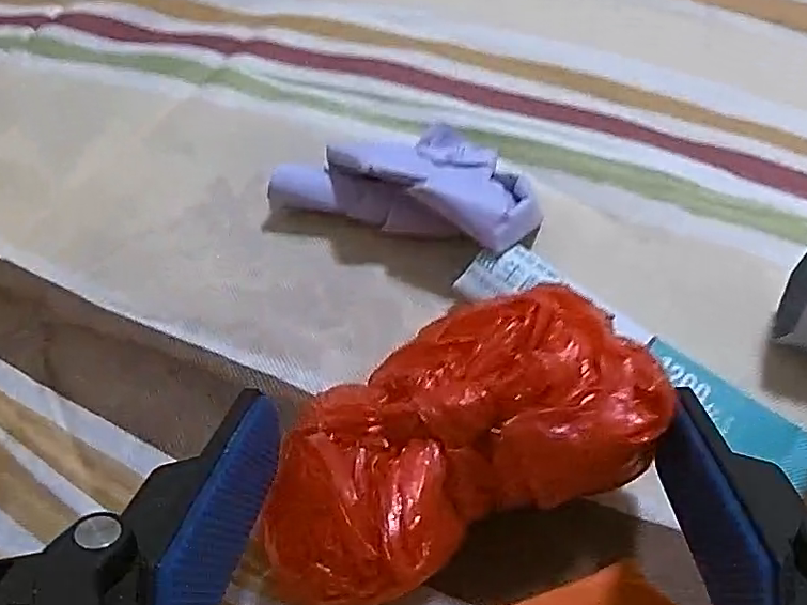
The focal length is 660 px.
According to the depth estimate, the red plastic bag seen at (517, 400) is 4 in from the camera.
